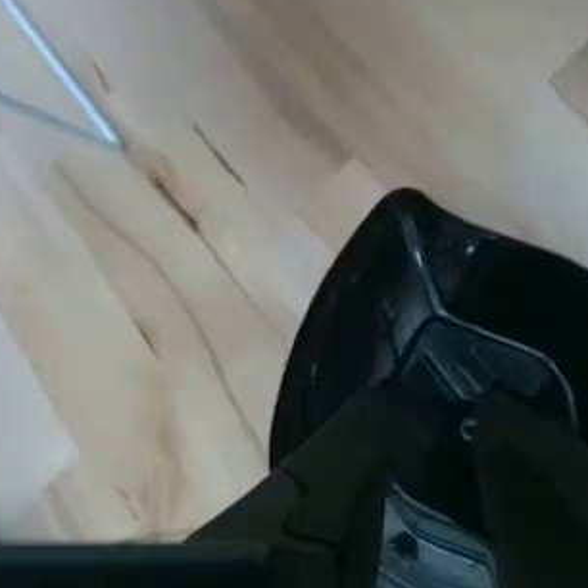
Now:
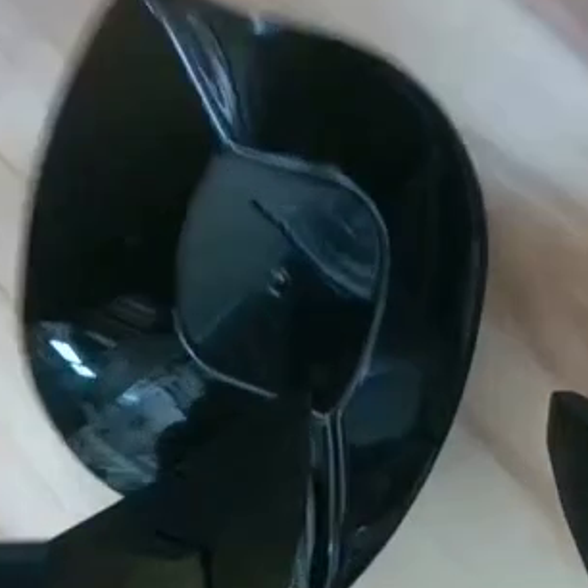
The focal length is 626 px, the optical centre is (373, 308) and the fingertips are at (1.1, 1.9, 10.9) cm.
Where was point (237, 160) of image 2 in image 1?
[450, 326]
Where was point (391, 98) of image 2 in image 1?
out of view
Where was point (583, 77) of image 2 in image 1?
out of view
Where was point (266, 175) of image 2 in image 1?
[471, 340]
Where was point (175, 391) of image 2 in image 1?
[402, 518]
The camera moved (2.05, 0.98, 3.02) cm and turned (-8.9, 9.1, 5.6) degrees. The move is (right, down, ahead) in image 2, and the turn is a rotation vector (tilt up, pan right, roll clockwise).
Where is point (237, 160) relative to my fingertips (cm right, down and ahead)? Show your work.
In image 1: (450, 326)
Lens distortion: small
Without the rotation = (450, 326) rotated by (8.9, -9.1, -5.6) degrees = (347, 226)
Shift in x = 347 - 237 = 110 px
Pixels from centre = 347 - 373 = -26 px
Depth = (focal length × move right - pixels from centre × move ahead) / shift = (626 × 2.05 - (-26) × 3.02) / 110 = (1283.3 - (-78.52)) / 110 = 1361.82 / 110 = 12.4 cm
Right of the camera = (x - centre x) × depth / focal length = (237 - 373) × 12.4 / 626 = -2.7 cm
Down from the camera = (y - centre y) × depth / focal length = (160 - 308) × 12.4 / 626 = -2.9 cm
From the fingertips = (right, down, depth) - fingertips = (-2.7, -2.9, 12.4) - (1.1, 1.9, 10.9) = (-3.8, -4.8, 1.5) cm
Would closing now pinch that exact spot? no
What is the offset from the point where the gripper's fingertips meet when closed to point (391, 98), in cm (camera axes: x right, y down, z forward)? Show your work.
In image 1: out of view, so can't triangulate
Estimated depth ≈ 11.5 cm
Right of the camera = (x - centre x) × depth / focal length = (391 - 373) × 11.5 / 626 = 0.3 cm
Down from the camera = (y - centre y) × depth / focal length = (98 - 308) × 11.5 / 626 = -3.9 cm
From the fingertips = (right, down, depth) - fingertips = (0.3, -3.9, 11.5) - (1.1, 1.9, 10.9) = (-0.8, -5.8, 0.6) cm
Would closing now pinch that exact spot? no
